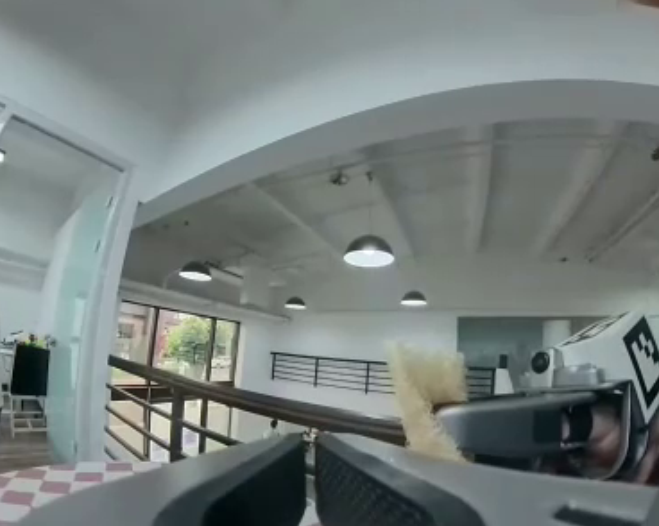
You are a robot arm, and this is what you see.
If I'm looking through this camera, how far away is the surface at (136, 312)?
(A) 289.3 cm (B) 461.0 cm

(B) 461.0 cm

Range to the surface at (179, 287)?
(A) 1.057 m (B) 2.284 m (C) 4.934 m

(C) 4.934 m

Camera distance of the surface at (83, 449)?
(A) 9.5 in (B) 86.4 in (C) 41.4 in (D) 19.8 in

(C) 41.4 in

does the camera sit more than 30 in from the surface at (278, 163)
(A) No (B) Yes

(B) Yes

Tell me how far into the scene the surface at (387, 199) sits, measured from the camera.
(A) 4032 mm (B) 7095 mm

(A) 4032 mm

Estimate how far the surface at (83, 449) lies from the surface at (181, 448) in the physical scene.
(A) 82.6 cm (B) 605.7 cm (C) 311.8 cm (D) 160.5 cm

(A) 82.6 cm

